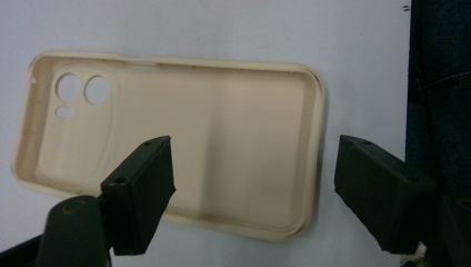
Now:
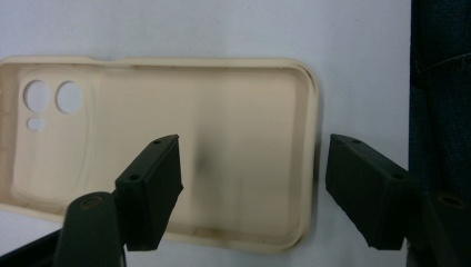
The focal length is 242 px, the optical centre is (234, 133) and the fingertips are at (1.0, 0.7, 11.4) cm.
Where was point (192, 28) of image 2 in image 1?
[212, 33]
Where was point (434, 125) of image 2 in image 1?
[433, 138]
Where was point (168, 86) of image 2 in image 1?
[187, 84]
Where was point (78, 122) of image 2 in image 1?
[103, 113]
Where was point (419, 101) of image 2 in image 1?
[420, 117]
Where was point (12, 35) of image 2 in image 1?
[52, 32]
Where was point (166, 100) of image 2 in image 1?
[184, 97]
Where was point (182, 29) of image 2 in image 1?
[203, 33]
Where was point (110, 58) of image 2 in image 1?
[137, 56]
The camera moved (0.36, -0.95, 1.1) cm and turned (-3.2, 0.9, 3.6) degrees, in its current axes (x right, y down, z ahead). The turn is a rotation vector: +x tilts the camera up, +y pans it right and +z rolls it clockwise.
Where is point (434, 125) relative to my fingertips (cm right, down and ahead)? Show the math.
Match in image 1: (433, 138)
Lens distortion: small
Without the rotation = (433, 138) rotated by (3.2, -0.9, -3.6) degrees = (427, 112)
Shift in y = 112 - 125 = -13 px
Pixels from centre = 112 - 133 = -21 px
Depth = (focal length · move down - pixels from centre · move ahead) / shift = (242 · (-0.95) - (-21) · 1.1) / (-13) = (-229.9 - (-23.1)) / (-13) = -206.8 / (-13) = 15.9 cm
Right of the camera ≈ 13.3 cm
Down from the camera ≈ -0.6 cm
From the fingertips = (right, down, depth) - fingertips = (13.3, -0.6, 15.9) - (1.0, 0.7, 11.4) = (12.3, -1.3, 4.5) cm
Between the fingers? no
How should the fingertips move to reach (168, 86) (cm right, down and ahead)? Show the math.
Match in image 1: (187, 84)
Lens distortion: small
Without the rotation = (187, 84) rotated by (3.2, -0.9, -3.6) degrees = (179, 73)
Shift in y = 73 - 86 = -13 px
Pixels from centre = 73 - 133 = -60 px
Depth = (focal length · move down - pixels from centre · move ahead) / shift = (242 · (-0.95) - (-60) · 1.1) / (-13) = (-229.9 - (-66)) / (-13) = -163.9 / (-13) = 12.6 cm
Right of the camera = (x - centre x) · depth / focal length = (168 - 234) · 12.6 / 242 = -3.4 cm
Down from the camera = (y - centre y) · depth / focal length = (86 - 133) · 12.6 / 242 = -2.4 cm
From the fingertips = (right, down, depth) - fingertips = (-3.4, -2.4, 12.6) - (1.0, 0.7, 11.4) = (-4.4, -3.1, 1.2) cm
Between the fingers? no
